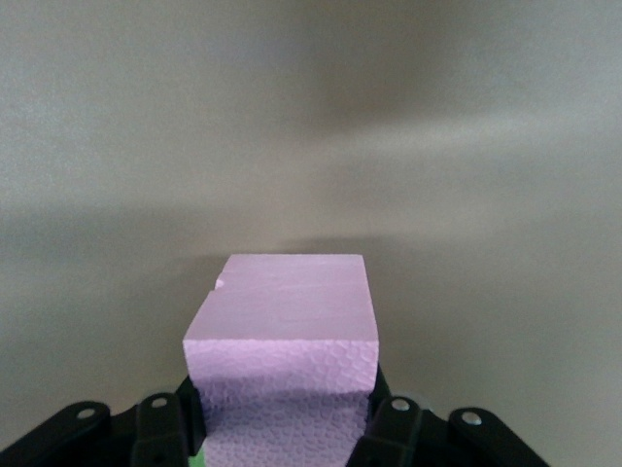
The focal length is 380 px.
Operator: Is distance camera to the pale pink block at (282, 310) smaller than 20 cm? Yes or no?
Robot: Yes.
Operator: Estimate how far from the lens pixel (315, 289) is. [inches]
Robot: Somewhere near 5.8 in.
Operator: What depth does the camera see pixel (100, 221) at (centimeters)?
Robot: Approximately 20.2 cm.
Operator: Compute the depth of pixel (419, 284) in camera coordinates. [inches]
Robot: 9.6 in, roughly.
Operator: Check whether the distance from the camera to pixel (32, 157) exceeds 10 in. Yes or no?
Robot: No.
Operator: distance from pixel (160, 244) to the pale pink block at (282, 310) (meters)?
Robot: Approximately 0.109 m.
